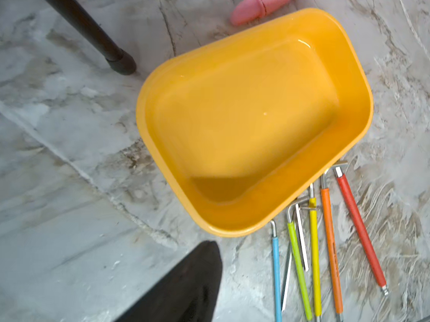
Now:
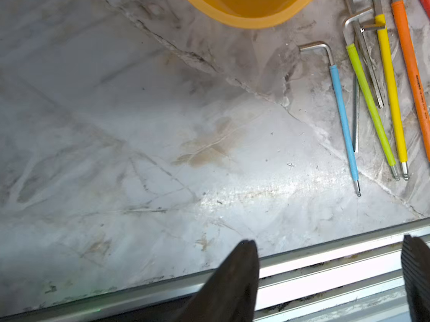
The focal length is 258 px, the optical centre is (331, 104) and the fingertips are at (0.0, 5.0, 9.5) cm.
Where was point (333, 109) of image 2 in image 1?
[269, 272]
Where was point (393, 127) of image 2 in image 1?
[313, 284]
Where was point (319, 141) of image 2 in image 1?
[254, 303]
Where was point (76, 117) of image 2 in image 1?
[19, 303]
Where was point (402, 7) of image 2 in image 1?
[327, 191]
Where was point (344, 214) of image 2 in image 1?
out of view
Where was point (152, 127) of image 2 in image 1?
[101, 305]
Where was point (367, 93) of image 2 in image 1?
[297, 257]
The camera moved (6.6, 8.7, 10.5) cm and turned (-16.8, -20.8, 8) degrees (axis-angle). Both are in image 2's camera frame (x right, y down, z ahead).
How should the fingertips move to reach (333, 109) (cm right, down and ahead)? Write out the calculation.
In image 1: (269, 272)
Lens distortion: small, but non-square pixels can throw off triangulation
Depth ~ 25.1 cm
Right of the camera = (x - centre x) * depth / focal length = (333 - 331) * 25.1 / 258 = 0.2 cm
Down from the camera = (y - centre y) * depth / focal length = (109 - 104) * 25.1 / 258 = 0.5 cm
From the fingertips = (right, down, depth) - fingertips = (0.2, 0.5, 25.1) - (0.0, 5.0, 9.5) = (0.2, -4.5, 15.6) cm
Is that point where the fingertips would close? no
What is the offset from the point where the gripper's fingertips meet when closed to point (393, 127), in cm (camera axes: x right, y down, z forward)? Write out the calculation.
In image 1: (313, 284)
Lens distortion: small, but non-square pixels can throw off triangulation
Depth ~ 26.4 cm
Right of the camera = (x - centre x) * depth / focal length = (393 - 331) * 26.4 / 258 = 6.3 cm
Down from the camera = (y - centre y) * depth / focal length = (127 - 104) * 26.4 / 258 = 2.4 cm
From the fingertips = (right, down, depth) - fingertips = (6.3, 2.4, 26.4) - (0.0, 5.0, 9.5) = (6.3, -2.6, 16.9) cm
Is that point where the fingertips would close? no
